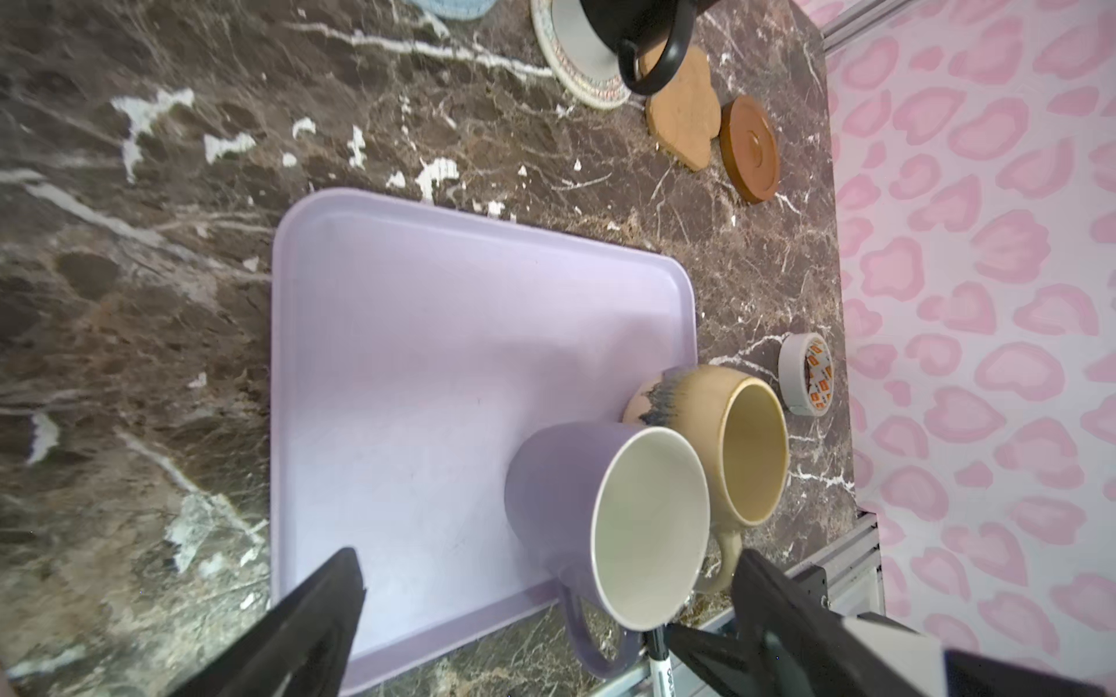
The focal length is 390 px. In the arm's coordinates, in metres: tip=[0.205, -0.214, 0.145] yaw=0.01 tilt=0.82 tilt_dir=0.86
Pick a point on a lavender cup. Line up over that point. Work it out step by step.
Lavender cup: at (561, 482)
Where the gripper would land: (387, 480)
Offset right in the image ≈ 0.067 m
Offset up in the image ≈ 0.000 m
Image right, in the arm's axes = (cos(yaw), sin(yaw)) = (cos(0.01), sin(0.01)) = (1.000, 0.010)
Image up, in the arm's axes = (-sin(yaw), cos(yaw)) = (-0.010, 1.000)
Move = offset right × image right + offset up × image up = 0.067 × (1.000, 0.010) + 0.000 × (-0.010, 1.000) = (0.067, 0.001) m
Goal = tip + move = (0.205, -0.214) + (0.067, 0.001) = (0.272, -0.213) m
Length of the move = √(0.067² + 0.001²) = 0.067 m
Lined up before moving (within 0.02 m)? 0.067 ≥ 0.02, so no
